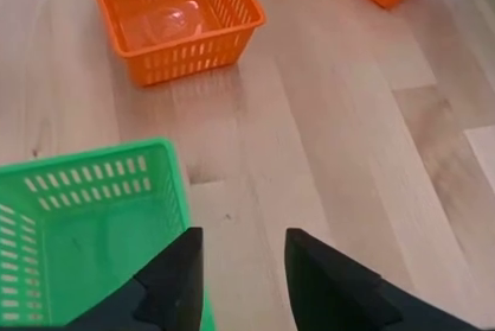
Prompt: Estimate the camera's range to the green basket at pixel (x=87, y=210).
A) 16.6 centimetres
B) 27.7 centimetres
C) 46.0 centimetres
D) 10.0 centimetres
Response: B) 27.7 centimetres

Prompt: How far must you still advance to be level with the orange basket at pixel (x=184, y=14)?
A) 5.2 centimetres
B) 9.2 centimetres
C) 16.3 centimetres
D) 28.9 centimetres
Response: D) 28.9 centimetres

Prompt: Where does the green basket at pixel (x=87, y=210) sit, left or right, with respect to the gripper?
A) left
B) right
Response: A) left

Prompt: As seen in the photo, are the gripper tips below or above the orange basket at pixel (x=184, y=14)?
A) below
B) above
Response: A) below

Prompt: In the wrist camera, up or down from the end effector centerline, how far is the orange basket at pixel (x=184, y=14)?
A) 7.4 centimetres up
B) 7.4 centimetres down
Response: A) 7.4 centimetres up

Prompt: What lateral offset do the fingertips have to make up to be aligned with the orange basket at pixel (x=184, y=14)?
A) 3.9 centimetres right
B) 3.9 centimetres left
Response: B) 3.9 centimetres left

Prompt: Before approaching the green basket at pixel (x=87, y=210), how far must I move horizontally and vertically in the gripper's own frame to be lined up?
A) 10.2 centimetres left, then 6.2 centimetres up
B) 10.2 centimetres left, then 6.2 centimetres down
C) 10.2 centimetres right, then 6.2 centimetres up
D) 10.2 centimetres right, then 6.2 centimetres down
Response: B) 10.2 centimetres left, then 6.2 centimetres down

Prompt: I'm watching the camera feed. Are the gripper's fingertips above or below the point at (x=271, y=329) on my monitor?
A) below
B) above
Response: B) above

